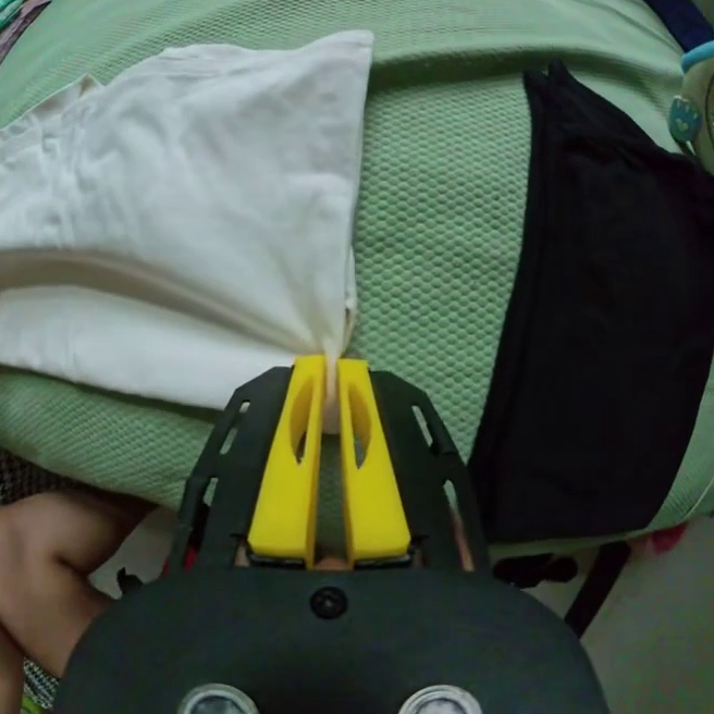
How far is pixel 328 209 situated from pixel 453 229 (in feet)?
0.299

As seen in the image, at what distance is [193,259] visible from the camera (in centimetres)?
18.9

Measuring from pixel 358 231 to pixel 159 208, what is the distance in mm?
151

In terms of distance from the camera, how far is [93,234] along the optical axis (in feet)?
0.587

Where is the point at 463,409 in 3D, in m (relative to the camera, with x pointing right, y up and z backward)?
(0.077, -0.037, -0.212)

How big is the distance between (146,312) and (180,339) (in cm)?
4.0

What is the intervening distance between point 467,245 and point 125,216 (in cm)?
26.1

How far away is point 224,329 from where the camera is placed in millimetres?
203

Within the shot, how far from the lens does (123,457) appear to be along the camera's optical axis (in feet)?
0.680

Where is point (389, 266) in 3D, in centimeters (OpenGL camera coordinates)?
(2.3, 6.5, -21.2)

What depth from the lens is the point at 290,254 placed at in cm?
19.7

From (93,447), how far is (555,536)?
0.435m

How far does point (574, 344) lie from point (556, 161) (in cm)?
14.9

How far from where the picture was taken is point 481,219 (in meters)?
0.207

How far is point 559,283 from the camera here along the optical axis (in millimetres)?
198

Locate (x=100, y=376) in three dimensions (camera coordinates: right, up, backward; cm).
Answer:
(-20.8, -1.3, -19.4)

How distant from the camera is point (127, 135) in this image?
17.4 centimetres

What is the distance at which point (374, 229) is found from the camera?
209mm
